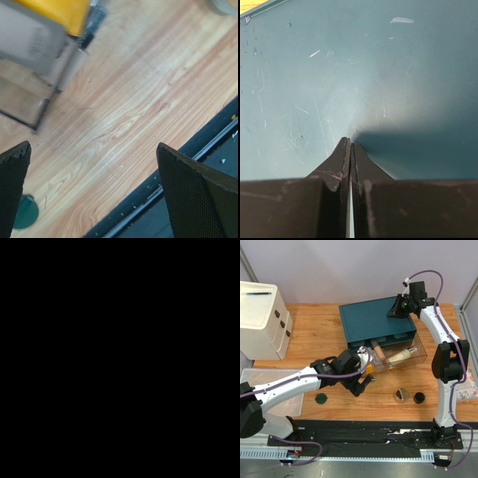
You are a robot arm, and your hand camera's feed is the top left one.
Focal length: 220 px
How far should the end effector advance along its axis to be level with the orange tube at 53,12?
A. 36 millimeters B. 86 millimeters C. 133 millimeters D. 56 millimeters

D

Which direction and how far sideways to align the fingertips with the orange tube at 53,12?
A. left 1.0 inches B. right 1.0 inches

A

